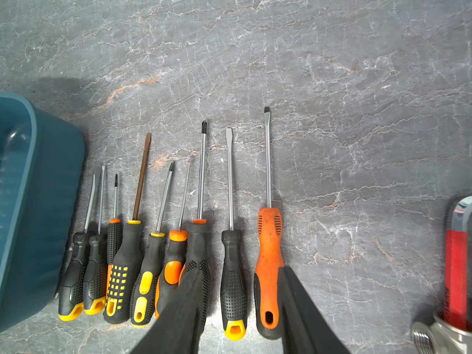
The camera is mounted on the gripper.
What lateral offset do the fingertips have to make up to be aligned with the red-handled metal fitting located at (455,266), in cm? Positive means right.
16.9
Please report the left/right offset of the box located at (21,199) from the gripper. Answer in cm. Count right as positive.
-20.9
For alignment with the orange screwdriver located at (268,245), would you move the gripper left or right?
right
